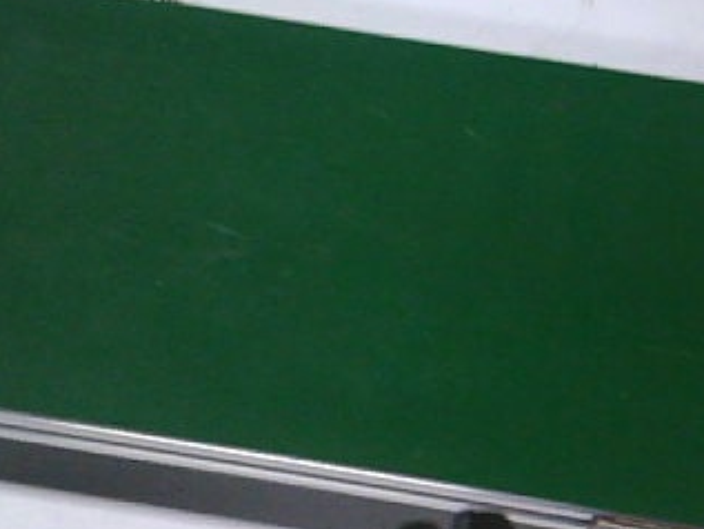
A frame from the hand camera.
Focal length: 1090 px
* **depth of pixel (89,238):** 337 mm.
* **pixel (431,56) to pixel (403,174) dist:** 46 mm.
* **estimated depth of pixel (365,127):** 350 mm.
